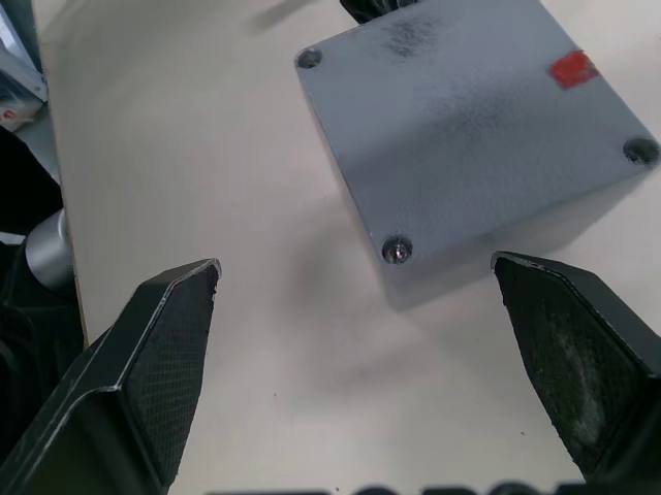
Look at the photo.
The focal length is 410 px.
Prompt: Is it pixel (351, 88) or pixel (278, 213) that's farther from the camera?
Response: Comparing pixel (351, 88) with pixel (278, 213), the object at greater depth is pixel (278, 213).

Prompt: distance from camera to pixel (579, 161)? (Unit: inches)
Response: Pixel (579, 161) has a depth from the camera of 3.9 inches.

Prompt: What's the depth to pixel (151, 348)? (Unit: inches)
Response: From the viewpoint of this photo, pixel (151, 348) is 2.5 inches away.

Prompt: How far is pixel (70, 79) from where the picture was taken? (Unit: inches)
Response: From where the picture was taken, pixel (70, 79) is about 9.5 inches away.

